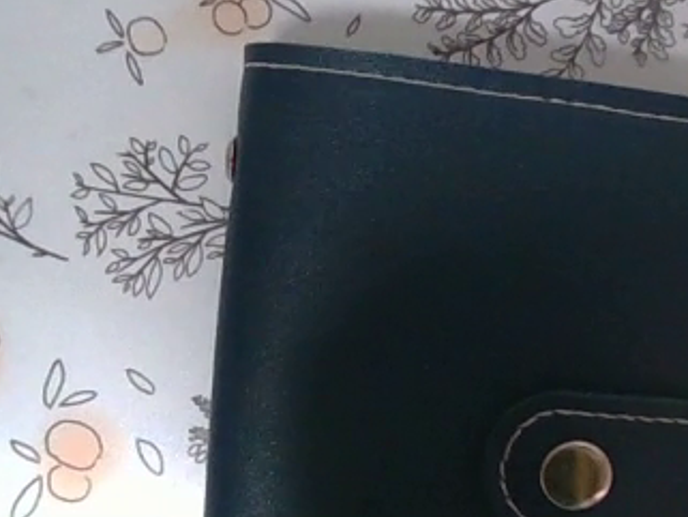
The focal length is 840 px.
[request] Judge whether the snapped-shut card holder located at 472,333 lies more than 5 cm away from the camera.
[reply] Yes.
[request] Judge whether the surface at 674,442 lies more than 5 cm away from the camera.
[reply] Yes.
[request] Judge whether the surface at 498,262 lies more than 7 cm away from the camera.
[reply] Yes.
